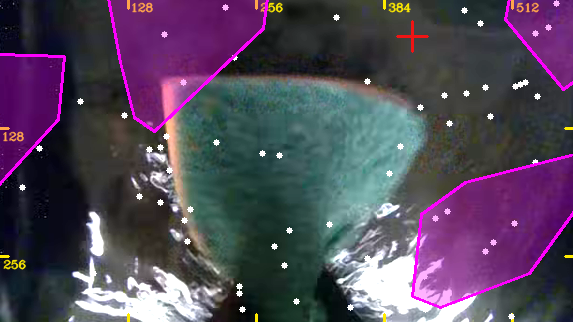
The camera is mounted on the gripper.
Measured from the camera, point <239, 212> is 3.5 inches away.
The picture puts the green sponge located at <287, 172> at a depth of 3.4 inches.
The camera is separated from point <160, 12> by 3.1 inches.
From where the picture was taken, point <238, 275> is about 3.4 inches away.
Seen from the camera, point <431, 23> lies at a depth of 3.4 inches.
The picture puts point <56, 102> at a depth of 3.2 inches.
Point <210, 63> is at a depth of 3.3 inches.
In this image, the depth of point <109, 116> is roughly 3.3 inches.
